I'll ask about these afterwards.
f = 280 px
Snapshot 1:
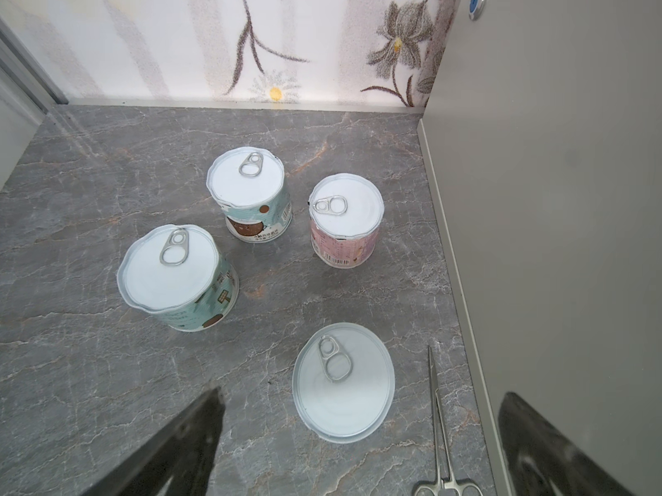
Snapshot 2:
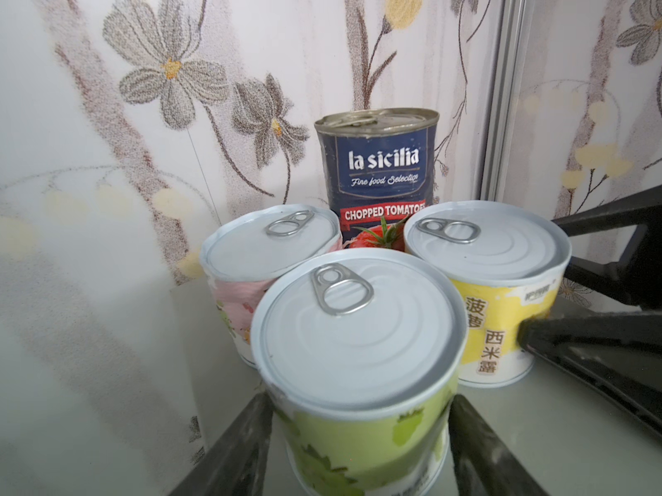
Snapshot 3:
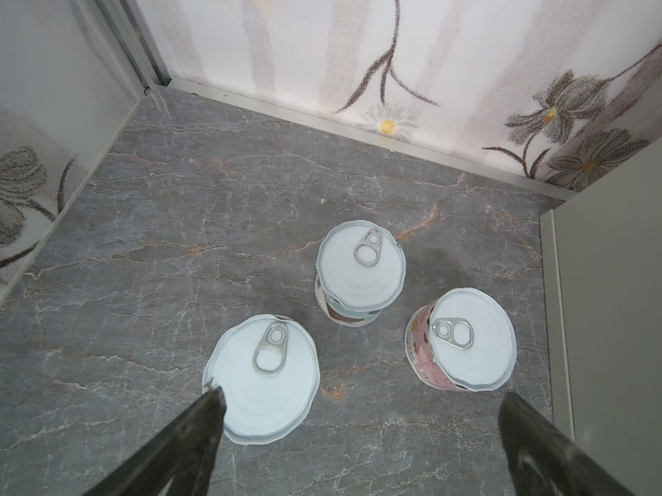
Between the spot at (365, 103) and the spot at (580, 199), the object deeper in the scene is the spot at (365, 103).
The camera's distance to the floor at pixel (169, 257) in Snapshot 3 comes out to 280 millimeters.
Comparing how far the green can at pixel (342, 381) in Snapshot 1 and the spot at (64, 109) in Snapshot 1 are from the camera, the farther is the spot at (64, 109) in Snapshot 1.
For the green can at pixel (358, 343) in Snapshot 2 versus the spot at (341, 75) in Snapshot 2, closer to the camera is the green can at pixel (358, 343) in Snapshot 2.
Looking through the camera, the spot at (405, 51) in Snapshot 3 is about 295 millimeters away.
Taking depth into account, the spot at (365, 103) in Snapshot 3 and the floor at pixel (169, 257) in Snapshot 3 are 283 millimeters apart.
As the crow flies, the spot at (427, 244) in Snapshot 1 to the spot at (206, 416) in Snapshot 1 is 287 millimeters.
